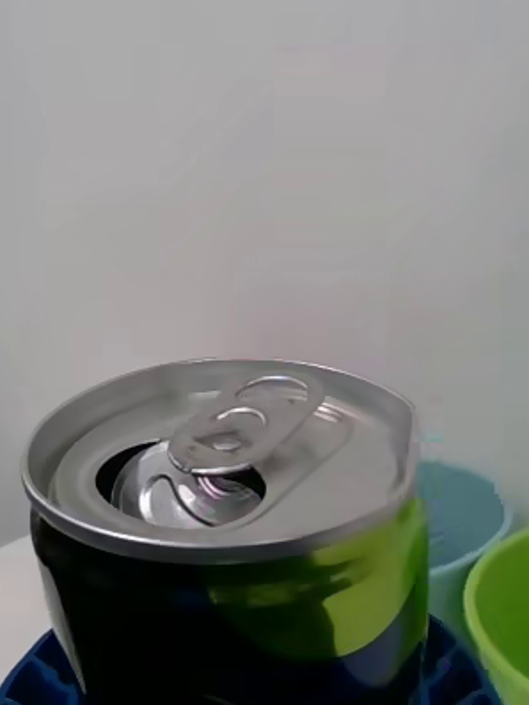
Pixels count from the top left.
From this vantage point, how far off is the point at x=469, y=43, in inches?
14.8
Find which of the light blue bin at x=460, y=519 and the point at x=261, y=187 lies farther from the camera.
point at x=261, y=187
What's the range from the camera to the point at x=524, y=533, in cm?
32.9
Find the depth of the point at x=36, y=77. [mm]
685
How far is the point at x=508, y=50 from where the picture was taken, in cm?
36.3
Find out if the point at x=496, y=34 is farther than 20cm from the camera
Yes
